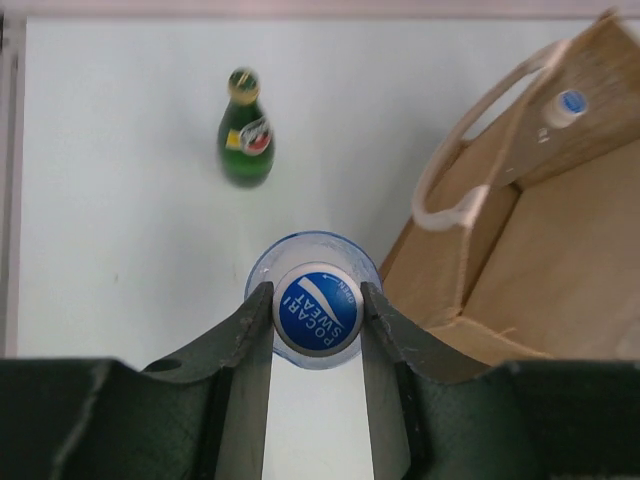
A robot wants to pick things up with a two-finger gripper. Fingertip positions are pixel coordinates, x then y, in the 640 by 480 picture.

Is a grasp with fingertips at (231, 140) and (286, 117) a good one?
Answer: No

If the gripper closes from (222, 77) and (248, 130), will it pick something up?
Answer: Yes

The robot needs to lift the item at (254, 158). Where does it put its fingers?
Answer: [[217, 115], [273, 94]]

